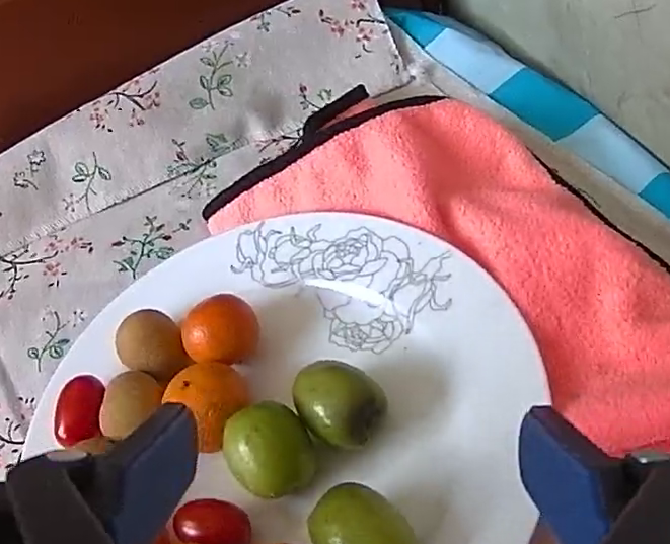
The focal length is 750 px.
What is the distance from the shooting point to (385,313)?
0.290 m

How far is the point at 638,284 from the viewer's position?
25.4 cm

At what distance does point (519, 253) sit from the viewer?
0.277 m

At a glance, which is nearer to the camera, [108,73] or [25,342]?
[25,342]

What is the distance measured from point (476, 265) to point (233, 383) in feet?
0.325

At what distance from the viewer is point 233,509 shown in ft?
0.799

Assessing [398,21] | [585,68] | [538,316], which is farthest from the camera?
[398,21]

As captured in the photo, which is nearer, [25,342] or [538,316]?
[538,316]

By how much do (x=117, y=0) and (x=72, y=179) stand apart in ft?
0.345

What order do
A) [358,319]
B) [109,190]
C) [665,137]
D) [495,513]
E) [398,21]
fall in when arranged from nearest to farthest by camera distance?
[495,513], [358,319], [665,137], [109,190], [398,21]

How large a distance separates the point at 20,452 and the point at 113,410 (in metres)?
0.067

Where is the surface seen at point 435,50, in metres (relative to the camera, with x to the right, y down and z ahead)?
(0.059, -0.130, 0.428)

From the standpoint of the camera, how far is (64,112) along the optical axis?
1.404 ft

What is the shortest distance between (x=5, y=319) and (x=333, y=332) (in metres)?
0.184

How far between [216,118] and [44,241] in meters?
0.120

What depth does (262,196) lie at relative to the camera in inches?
13.33

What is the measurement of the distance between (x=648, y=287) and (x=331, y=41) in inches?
9.99

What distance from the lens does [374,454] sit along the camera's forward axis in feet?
0.841

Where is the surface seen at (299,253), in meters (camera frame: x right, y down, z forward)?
(-0.015, -0.008, 0.315)

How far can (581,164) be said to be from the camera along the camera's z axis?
1.135 feet

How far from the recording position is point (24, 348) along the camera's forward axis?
13.67 inches

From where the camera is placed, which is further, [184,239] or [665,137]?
[184,239]

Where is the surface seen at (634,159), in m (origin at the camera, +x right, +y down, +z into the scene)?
(0.143, -0.053, 0.340)
